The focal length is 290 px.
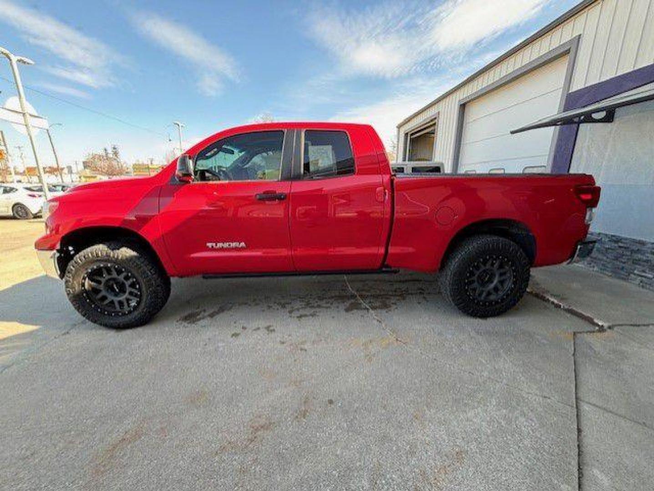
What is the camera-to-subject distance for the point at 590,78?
457 centimetres

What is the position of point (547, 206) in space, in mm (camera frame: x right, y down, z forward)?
(2177, -385, 2826)

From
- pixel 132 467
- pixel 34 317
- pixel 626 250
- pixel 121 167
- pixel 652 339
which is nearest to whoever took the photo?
pixel 132 467

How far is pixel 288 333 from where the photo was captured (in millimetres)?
2791

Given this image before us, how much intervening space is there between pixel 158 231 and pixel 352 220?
6.04ft

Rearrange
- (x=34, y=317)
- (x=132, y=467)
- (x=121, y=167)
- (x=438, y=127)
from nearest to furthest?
(x=132, y=467) < (x=34, y=317) < (x=438, y=127) < (x=121, y=167)

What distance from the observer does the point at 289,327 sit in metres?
2.90

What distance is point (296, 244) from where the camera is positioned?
284 cm

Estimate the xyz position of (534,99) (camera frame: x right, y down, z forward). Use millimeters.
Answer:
(4250, -2981, 5844)

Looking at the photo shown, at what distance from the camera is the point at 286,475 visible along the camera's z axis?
1470mm

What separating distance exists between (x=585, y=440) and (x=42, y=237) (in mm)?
4470

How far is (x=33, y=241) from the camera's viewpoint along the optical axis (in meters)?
6.86

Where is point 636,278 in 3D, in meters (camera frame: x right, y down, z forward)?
(4.34, 0.46, 4.01)

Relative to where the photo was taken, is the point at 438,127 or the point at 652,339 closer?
the point at 652,339

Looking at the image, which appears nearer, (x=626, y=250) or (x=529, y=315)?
(x=529, y=315)

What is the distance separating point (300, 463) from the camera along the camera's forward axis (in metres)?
1.53

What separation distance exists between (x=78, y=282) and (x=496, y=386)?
12.3ft

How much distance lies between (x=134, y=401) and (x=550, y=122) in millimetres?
6095

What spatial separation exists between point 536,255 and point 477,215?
0.83 metres

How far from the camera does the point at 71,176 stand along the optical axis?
42656 millimetres

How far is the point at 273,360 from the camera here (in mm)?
2393

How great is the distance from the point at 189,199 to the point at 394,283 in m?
2.78
